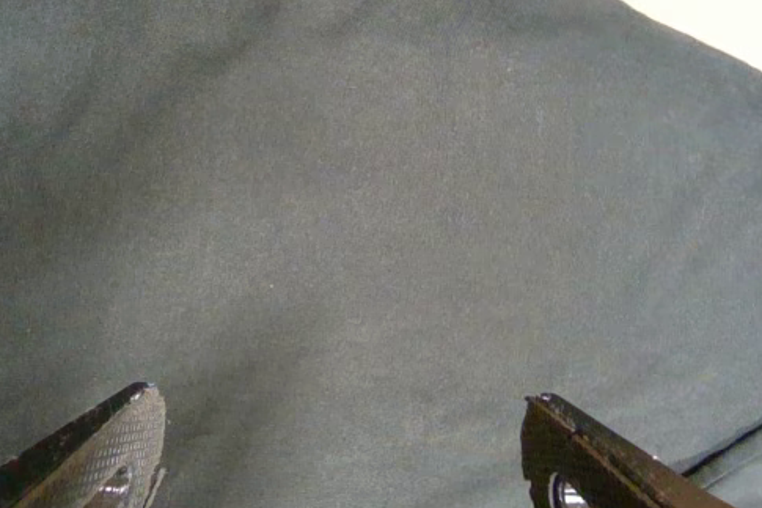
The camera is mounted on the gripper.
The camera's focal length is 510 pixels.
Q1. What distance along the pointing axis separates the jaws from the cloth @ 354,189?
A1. 0.120 m.

